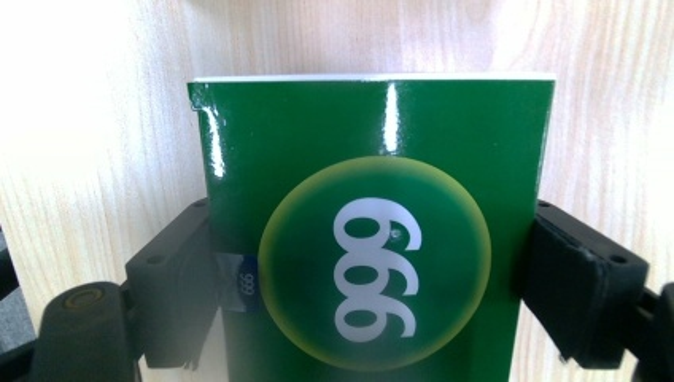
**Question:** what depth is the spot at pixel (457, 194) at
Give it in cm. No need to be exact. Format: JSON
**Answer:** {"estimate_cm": 8}

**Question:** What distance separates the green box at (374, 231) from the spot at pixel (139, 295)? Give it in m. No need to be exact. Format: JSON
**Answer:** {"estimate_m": 0.05}

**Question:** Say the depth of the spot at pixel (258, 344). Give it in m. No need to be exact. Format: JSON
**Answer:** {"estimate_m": 0.09}

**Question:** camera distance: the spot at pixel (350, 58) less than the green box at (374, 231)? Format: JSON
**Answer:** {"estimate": false}

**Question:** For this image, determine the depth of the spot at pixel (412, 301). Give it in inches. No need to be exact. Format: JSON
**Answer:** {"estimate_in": 3}

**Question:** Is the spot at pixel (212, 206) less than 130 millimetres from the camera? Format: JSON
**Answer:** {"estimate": true}

